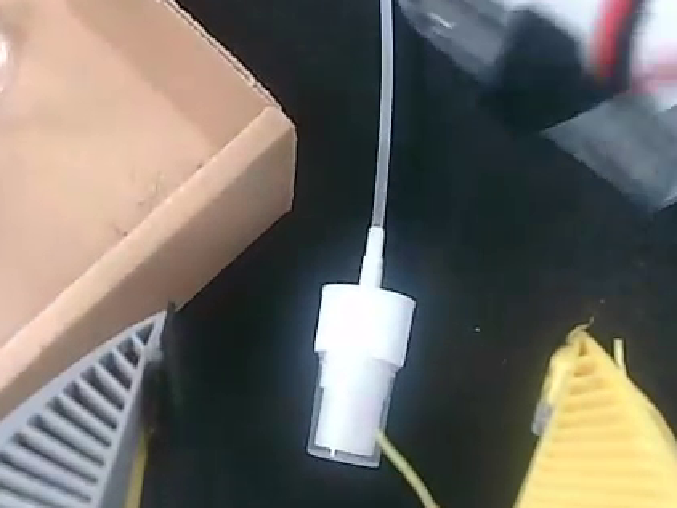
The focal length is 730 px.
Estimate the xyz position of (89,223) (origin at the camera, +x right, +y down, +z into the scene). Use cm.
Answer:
(-7.4, -0.9, 21.2)

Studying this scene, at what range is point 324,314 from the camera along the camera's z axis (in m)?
0.193

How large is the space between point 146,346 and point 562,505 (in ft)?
0.210

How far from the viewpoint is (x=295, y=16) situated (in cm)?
23.9

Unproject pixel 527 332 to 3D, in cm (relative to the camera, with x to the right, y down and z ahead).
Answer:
(5.0, 2.1, 20.5)

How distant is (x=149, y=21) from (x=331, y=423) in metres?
0.115

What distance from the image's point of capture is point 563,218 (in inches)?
8.54

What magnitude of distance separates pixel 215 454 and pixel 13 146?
0.114 meters

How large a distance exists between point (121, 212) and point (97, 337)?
5.7 cm

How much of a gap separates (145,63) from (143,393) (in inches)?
5.29

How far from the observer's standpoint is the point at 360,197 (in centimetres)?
21.7

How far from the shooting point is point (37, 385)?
0.509 feet

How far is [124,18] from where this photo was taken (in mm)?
201

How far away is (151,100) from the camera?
0.738ft

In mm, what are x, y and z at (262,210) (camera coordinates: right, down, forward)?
(-20, -12, 195)

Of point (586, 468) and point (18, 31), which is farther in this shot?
point (18, 31)

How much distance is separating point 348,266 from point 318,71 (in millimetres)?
66

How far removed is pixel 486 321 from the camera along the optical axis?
0.206m

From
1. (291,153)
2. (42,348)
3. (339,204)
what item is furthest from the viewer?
(339,204)

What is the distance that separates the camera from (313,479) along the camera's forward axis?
0.191 metres

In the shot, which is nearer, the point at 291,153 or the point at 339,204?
the point at 291,153

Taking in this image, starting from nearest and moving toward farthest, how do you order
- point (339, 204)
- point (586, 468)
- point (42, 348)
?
point (586, 468) → point (42, 348) → point (339, 204)
